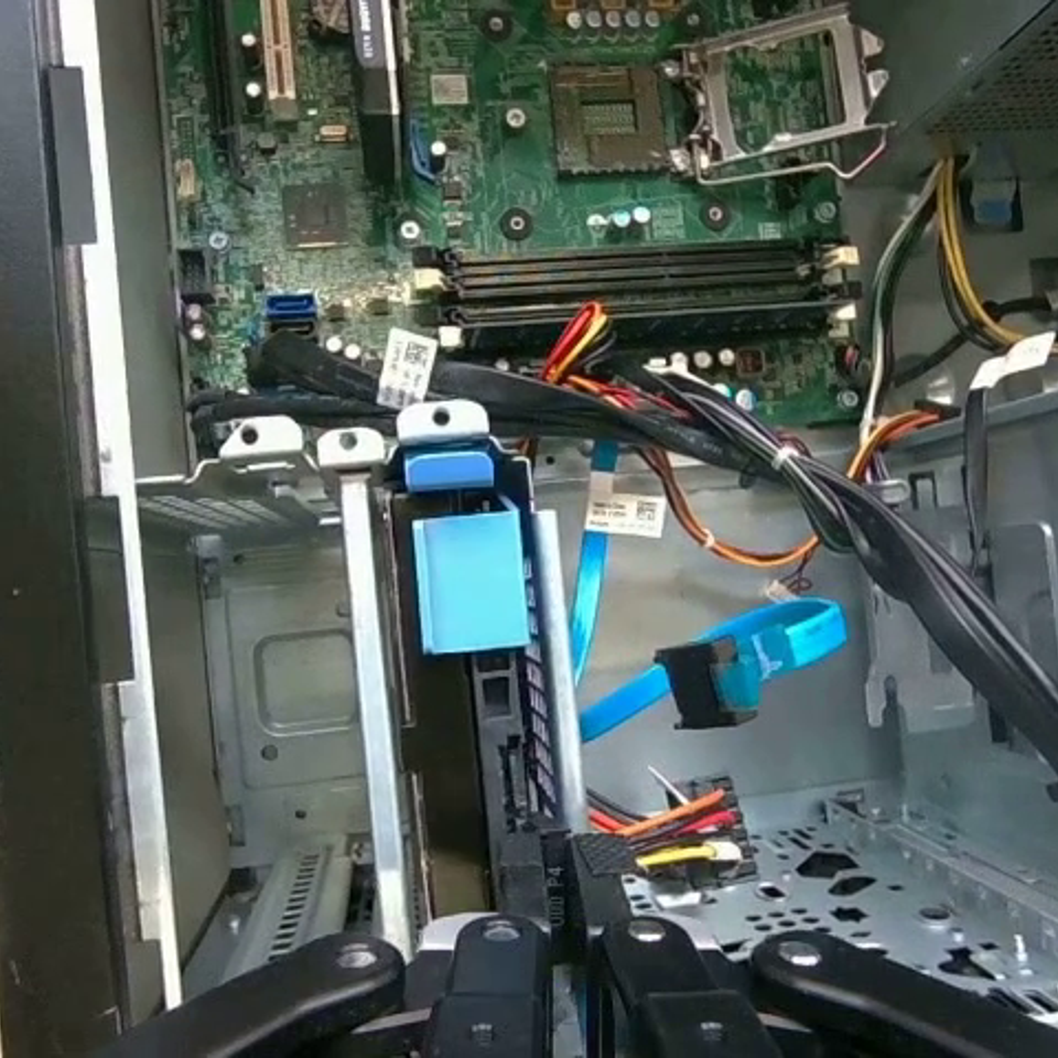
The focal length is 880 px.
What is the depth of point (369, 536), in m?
0.17
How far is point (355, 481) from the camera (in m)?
0.17
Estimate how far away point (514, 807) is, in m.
0.17
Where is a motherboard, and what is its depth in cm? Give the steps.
Position in the image: (450, 170)
Edges: (175, 212), (838, 212)
Span in the image = 838 - 175 = 663 px
True span ≈ 24.2 cm
Distance = focal length * true span / span in the image = 880 * 24.2 / 663 = 32.1 cm
